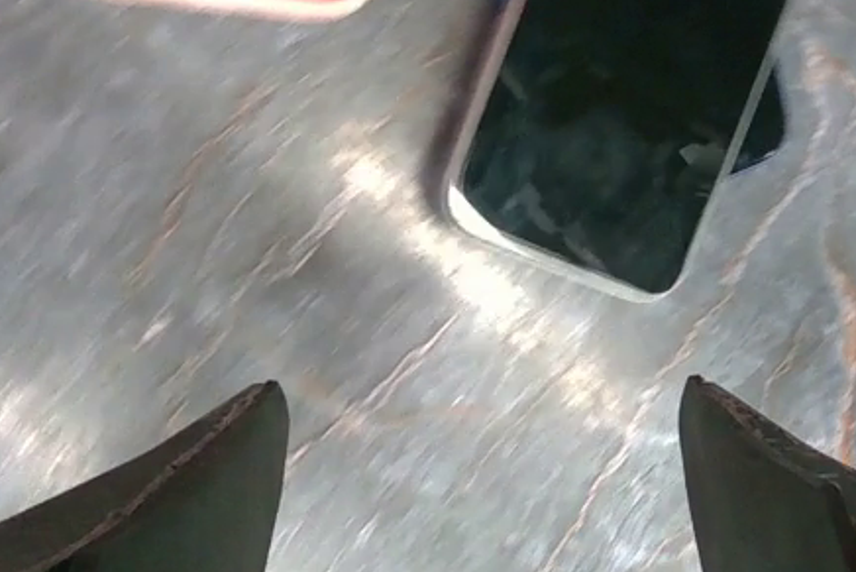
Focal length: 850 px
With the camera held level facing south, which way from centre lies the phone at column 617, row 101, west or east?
west
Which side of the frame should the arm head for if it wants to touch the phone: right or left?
right
